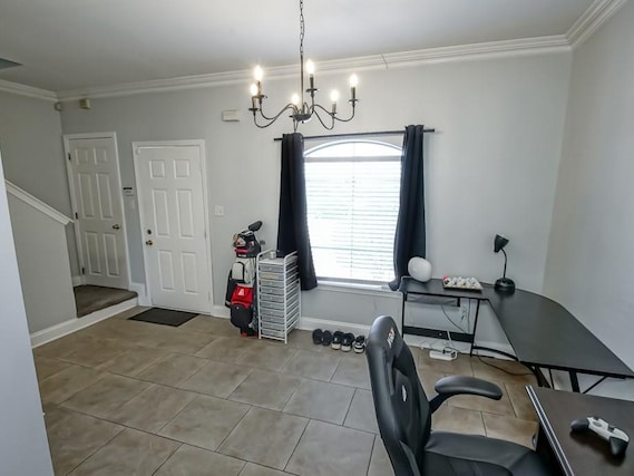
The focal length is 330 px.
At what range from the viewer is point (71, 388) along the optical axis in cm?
265

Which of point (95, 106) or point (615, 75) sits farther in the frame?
point (95, 106)

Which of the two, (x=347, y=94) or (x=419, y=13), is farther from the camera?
(x=347, y=94)

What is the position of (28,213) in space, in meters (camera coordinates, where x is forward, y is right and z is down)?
(3.15, -2.71, -0.23)

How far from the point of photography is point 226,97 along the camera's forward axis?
11.6 ft

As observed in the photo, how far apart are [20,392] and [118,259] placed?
319 cm

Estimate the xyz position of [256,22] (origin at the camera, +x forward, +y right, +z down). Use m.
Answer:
(2.33, -0.43, -1.53)

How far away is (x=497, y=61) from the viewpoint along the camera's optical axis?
2687 mm

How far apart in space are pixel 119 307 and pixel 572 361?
455 centimetres

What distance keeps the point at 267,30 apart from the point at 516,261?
281cm

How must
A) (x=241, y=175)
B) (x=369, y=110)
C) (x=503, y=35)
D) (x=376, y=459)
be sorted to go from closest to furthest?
(x=376, y=459) → (x=503, y=35) → (x=369, y=110) → (x=241, y=175)

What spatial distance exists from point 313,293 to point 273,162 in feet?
4.83

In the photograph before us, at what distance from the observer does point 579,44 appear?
2364mm

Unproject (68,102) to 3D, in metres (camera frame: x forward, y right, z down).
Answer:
(4.26, -3.16, -1.73)

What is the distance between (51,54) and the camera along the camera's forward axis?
2976 mm

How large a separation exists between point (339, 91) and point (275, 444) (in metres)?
2.92

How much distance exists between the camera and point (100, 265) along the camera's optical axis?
15.0ft

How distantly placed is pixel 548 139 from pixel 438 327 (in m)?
1.92

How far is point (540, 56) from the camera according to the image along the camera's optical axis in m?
2.58

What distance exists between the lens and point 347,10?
7.05 ft

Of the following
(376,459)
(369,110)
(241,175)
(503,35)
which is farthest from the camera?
(241,175)

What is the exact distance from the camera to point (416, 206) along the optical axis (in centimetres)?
295

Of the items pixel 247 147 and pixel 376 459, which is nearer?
pixel 376 459
